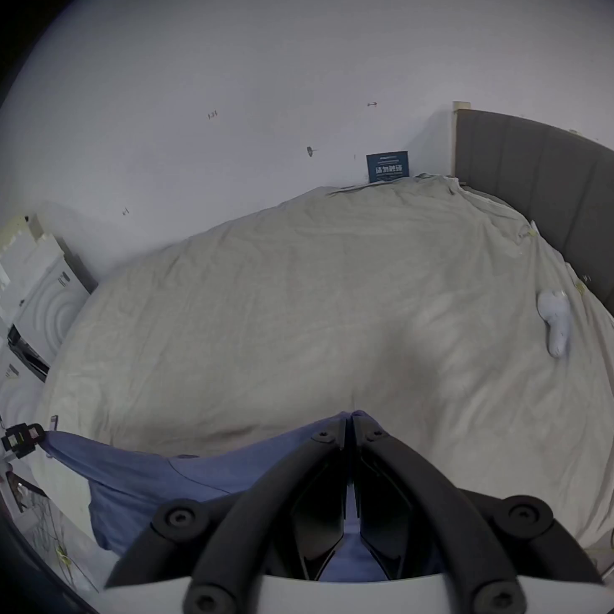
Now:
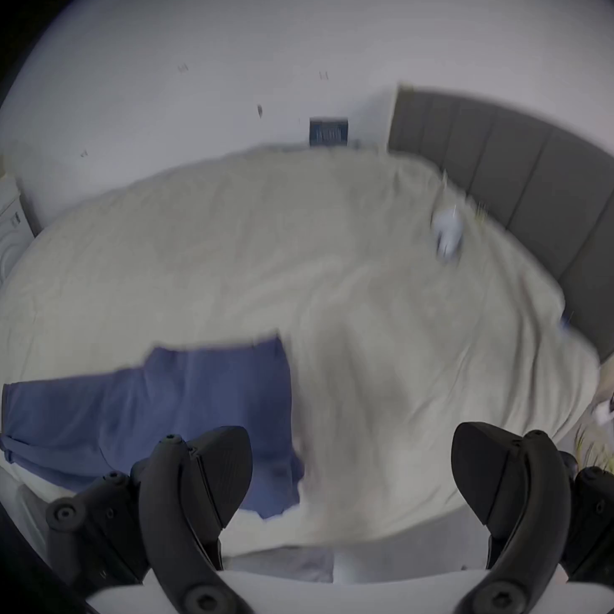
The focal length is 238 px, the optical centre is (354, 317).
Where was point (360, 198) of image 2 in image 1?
[455, 271]
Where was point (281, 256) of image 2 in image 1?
[390, 381]
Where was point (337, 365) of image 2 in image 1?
hidden
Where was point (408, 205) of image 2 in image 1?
[506, 274]
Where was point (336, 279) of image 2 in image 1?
[454, 409]
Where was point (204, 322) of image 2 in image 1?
hidden
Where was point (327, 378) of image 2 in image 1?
hidden
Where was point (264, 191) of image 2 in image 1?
[343, 267]
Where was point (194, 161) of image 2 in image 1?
[249, 215]
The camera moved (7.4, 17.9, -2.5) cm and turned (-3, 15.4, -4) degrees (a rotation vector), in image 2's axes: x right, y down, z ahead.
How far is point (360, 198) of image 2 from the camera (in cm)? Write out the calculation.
Match in image 1: (455, 271)
Lens distortion: too large to triangulate
Depth ≈ 54.0 cm
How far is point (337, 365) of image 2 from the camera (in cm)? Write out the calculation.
Match in image 1: hidden, so can't triangulate
Depth ≈ 28.1 cm
